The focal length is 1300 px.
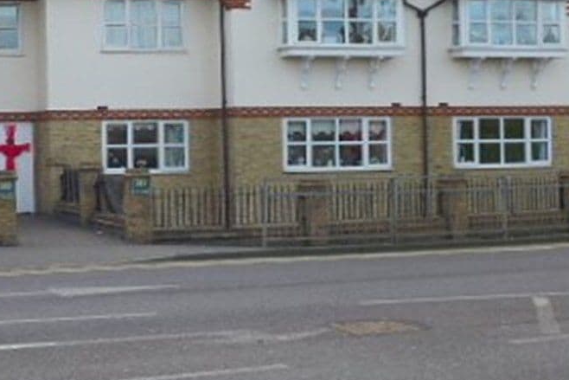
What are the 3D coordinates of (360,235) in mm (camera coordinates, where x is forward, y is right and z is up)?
(25622, 1457, -871)

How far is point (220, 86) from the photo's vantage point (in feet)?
104

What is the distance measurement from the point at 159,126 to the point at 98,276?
13.0 m

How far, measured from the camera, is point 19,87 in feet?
102

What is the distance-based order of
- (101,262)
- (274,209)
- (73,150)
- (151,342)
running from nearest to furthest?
(151,342) → (101,262) → (274,209) → (73,150)

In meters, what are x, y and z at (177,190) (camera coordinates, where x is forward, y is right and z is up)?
(27.08, -2.23, 0.00)

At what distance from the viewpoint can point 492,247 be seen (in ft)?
82.8

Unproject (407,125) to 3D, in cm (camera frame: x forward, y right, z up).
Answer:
(3332, 310, 163)

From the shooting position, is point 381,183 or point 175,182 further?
point 175,182

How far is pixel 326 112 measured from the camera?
32122mm

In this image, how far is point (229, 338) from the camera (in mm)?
12401

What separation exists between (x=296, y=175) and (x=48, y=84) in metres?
6.40

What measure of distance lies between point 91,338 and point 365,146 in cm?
2092

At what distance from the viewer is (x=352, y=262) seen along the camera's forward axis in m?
21.5

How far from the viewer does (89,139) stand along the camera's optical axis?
30.7 metres

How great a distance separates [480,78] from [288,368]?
79.7 feet

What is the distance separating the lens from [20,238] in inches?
975

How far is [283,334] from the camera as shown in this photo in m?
12.6

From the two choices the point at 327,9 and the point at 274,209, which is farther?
the point at 327,9

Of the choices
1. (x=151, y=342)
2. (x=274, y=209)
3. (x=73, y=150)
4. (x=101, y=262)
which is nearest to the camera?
(x=151, y=342)

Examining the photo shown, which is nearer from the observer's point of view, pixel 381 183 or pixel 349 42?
pixel 381 183

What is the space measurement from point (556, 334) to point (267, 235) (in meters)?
12.1

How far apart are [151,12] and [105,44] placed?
144cm
